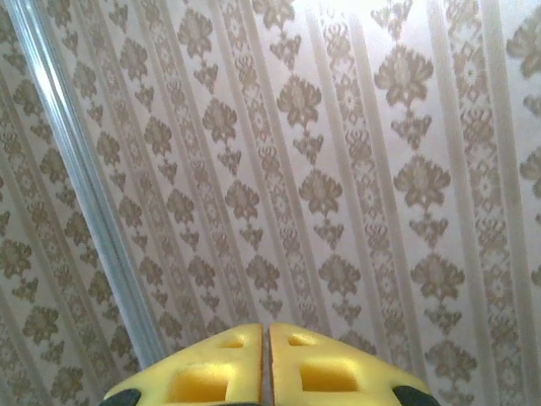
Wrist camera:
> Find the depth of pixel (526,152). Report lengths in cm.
Around 43.8 cm.
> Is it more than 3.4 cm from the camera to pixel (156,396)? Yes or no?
yes
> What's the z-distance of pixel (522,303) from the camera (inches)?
Around 19.6 in.
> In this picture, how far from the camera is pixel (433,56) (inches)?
17.6 in from the camera.
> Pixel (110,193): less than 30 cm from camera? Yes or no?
no
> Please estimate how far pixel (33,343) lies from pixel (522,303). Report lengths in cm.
About 78.8 cm apart.
